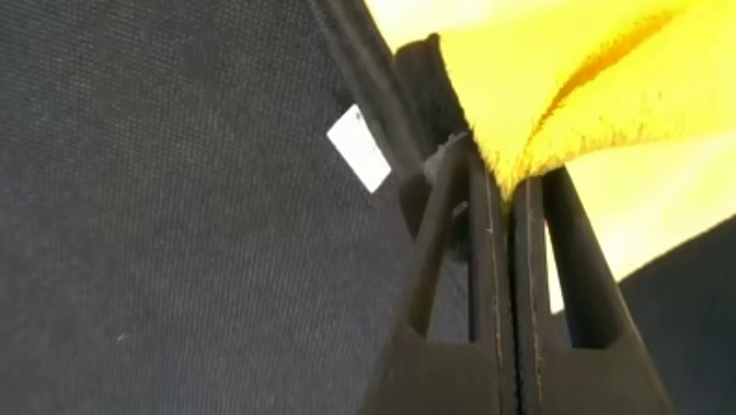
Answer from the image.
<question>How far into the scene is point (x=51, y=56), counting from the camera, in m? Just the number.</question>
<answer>0.200</answer>
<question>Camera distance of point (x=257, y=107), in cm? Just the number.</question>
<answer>19.8</answer>
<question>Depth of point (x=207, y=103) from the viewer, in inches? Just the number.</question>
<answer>7.9</answer>
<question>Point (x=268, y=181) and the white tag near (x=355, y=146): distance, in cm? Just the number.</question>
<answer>3.2</answer>
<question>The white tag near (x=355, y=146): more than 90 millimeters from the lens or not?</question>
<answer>Yes.</answer>
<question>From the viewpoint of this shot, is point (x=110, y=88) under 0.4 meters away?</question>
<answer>Yes.</answer>
